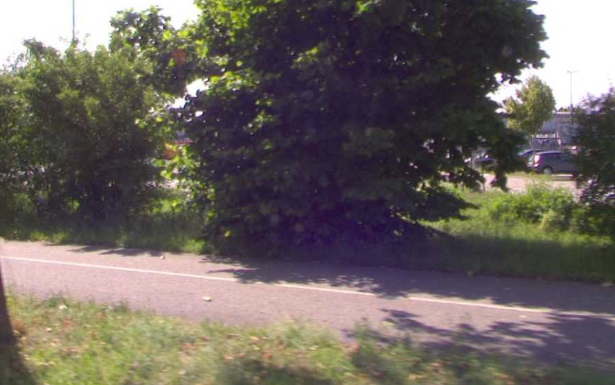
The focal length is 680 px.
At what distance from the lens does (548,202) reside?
15.3 m

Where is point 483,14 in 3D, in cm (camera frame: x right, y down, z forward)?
(250, -246, 986)

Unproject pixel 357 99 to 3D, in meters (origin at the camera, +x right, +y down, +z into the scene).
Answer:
(0.74, -1.34, 10.20)

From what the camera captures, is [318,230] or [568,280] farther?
[318,230]

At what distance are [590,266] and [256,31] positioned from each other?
5.47 meters

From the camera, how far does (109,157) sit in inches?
534

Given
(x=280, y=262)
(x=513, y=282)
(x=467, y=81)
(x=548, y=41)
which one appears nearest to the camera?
(x=513, y=282)

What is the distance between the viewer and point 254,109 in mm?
11465

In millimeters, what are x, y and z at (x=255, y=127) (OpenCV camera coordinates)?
(-755, -897, 9776)

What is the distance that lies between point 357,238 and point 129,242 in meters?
4.10

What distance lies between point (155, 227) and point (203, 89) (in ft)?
9.42

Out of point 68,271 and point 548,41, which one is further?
point 548,41

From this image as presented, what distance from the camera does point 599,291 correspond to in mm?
7830

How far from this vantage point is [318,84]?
9.65 m

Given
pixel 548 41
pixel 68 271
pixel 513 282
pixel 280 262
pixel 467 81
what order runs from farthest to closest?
pixel 467 81
pixel 548 41
pixel 280 262
pixel 68 271
pixel 513 282

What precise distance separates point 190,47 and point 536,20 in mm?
5164

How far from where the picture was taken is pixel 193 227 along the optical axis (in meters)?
12.2

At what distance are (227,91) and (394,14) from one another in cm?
272

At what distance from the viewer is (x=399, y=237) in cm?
1171

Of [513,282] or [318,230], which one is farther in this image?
[318,230]

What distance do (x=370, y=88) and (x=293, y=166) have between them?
5.06ft

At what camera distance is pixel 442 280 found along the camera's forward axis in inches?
332

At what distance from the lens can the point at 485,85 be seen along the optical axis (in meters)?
11.3
